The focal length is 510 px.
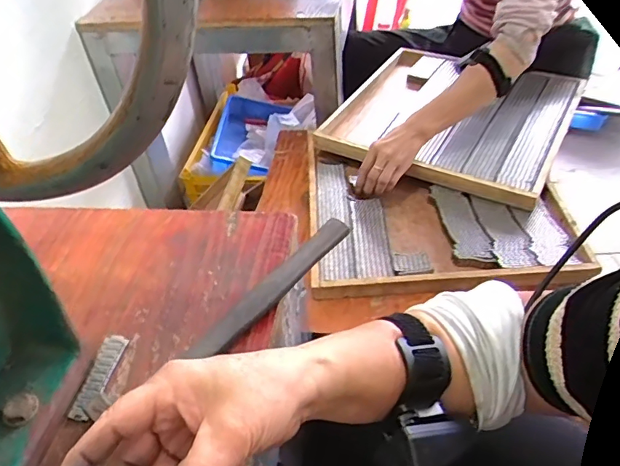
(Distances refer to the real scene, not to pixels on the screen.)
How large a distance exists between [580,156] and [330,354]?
5.939 ft

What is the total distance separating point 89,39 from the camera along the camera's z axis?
0.987 m

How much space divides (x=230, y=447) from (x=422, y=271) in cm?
52.7

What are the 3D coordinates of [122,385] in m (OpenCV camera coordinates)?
(-0.150, 0.122, 0.405)

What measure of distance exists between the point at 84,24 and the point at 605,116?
5.659ft

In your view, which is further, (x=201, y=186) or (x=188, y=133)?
(x=188, y=133)

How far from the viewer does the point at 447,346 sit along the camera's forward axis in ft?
1.125

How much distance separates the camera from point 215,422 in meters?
0.246

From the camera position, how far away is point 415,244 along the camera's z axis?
791 mm

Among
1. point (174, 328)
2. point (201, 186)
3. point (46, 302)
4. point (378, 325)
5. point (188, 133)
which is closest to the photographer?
point (378, 325)

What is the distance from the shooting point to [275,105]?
165.0cm

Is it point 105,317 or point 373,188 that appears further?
point 373,188

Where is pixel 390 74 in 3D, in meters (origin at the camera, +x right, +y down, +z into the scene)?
(0.183, -0.360, 1.151)

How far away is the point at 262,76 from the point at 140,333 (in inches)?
58.76

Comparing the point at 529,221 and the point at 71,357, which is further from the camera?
the point at 529,221

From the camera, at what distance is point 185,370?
0.851 ft

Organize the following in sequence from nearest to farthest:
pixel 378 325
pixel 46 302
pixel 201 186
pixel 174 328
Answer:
pixel 378 325
pixel 46 302
pixel 174 328
pixel 201 186

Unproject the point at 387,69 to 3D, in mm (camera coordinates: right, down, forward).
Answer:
(178, -376, 1164)

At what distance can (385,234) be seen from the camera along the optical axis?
0.806 m

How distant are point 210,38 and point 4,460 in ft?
2.729

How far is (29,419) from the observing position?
366 millimetres

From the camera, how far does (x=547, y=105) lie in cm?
100.1

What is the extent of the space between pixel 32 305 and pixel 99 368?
74mm
